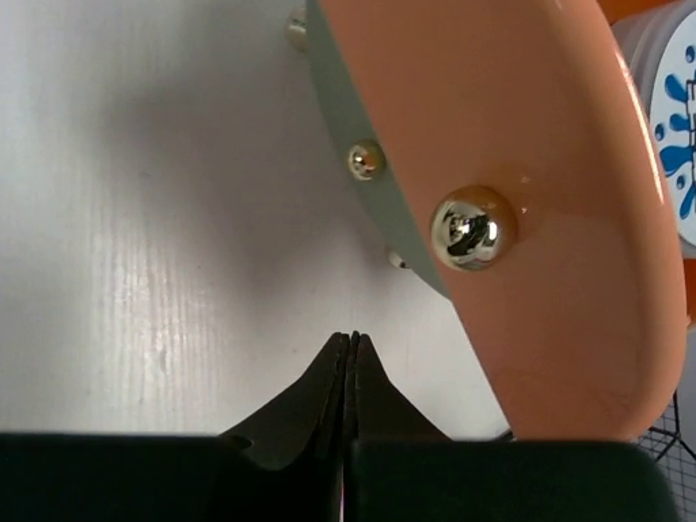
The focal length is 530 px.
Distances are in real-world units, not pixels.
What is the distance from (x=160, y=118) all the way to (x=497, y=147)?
22.3 centimetres

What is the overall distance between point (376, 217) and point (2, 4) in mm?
217

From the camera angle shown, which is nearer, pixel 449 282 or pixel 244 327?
pixel 449 282

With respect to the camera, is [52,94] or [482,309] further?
[52,94]

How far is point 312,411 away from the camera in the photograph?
0.291 feet

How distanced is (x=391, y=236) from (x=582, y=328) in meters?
0.199

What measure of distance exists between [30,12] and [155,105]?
0.066m

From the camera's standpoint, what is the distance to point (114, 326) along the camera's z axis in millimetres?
289

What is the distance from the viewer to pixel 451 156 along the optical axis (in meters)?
0.145

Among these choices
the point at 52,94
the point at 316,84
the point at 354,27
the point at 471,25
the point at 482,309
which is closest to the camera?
the point at 471,25

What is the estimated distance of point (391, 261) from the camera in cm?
37.6

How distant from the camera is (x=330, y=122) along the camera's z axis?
31.7 cm

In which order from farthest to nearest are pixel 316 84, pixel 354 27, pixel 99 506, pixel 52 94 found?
pixel 316 84, pixel 52 94, pixel 354 27, pixel 99 506

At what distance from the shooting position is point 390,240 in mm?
340

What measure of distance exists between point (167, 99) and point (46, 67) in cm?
5.7

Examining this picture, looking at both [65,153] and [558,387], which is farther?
[65,153]

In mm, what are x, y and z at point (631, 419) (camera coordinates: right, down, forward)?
(83, 46, 149)

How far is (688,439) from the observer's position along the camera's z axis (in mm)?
524

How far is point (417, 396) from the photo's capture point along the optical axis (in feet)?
1.309

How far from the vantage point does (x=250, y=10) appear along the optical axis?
32.1 centimetres

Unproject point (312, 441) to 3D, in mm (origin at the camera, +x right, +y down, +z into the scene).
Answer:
(-5, 26, 75)

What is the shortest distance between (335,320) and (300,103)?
14.2 cm

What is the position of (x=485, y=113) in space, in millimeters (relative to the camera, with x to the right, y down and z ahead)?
(33, -36, 128)
